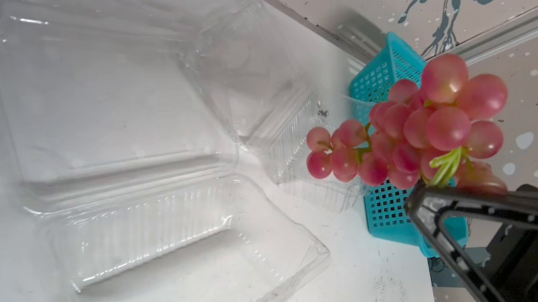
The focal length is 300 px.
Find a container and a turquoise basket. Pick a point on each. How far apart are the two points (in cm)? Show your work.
Container: pixel (179, 256), depth ≈ 27.1 cm
Turquoise basket: pixel (392, 225), depth ≈ 47.7 cm
Gap in the image plane ≈ 25.3 cm
Depth gap = 47.7 - 27.1 = 20.6 cm
Straight-line distance = √(gap in the image plane² + depth gap²) = √(25.3² + 20.6²) = 32.6 cm
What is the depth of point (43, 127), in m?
0.216
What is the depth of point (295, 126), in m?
0.429
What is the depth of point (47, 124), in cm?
21.8
